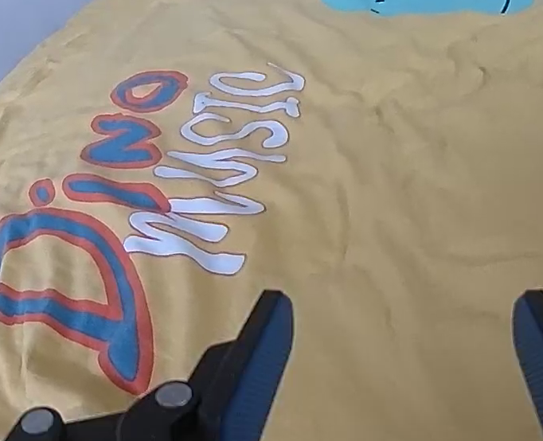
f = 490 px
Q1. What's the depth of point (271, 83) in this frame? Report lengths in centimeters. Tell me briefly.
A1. Point (271, 83) sits 51.1 cm from the camera.

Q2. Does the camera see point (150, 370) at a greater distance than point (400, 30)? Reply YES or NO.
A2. NO.

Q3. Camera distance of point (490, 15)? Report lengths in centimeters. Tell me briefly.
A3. Point (490, 15) has a depth from the camera of 51.6 cm.

